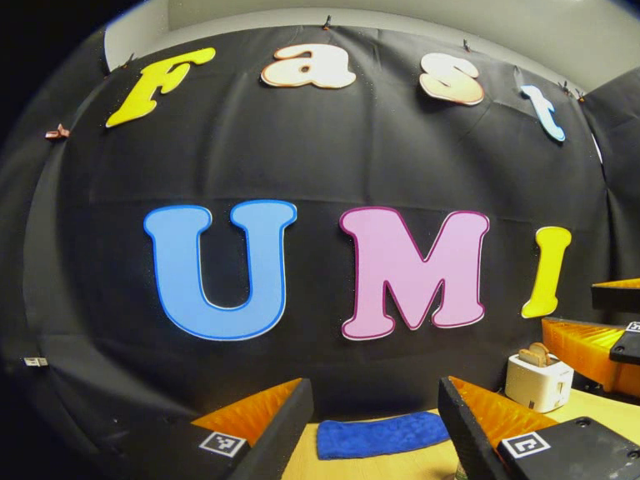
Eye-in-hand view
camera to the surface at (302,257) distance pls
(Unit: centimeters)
around 53.5 centimeters
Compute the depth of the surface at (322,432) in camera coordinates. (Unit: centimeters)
around 50.4 centimeters
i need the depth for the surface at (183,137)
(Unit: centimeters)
around 55.5 centimeters
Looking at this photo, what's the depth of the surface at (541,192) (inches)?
around 21.5 inches
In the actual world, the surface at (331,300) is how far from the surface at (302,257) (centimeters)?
around 11.7 centimeters
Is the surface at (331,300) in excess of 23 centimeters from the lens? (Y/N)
Y
